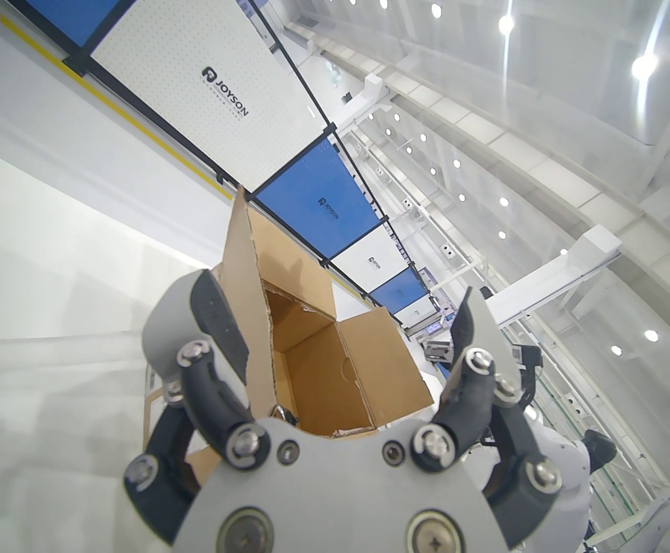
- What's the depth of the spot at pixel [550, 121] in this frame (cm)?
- Around 378.6 cm.
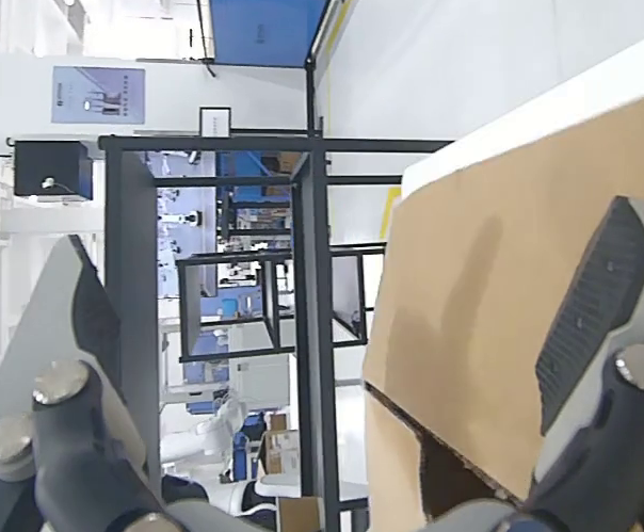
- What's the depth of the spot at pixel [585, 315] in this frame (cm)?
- Around 8.8 cm.
